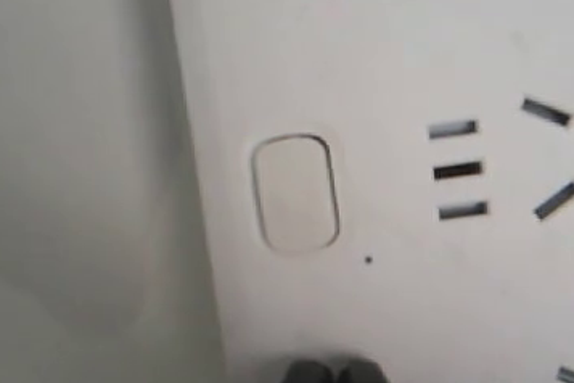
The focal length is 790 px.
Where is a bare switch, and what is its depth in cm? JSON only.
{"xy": [296, 193], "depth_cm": 12.1}
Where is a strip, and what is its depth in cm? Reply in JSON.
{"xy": [457, 275], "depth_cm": 12.2}
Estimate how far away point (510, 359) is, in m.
0.12
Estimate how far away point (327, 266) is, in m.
0.12
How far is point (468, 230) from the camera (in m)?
0.12
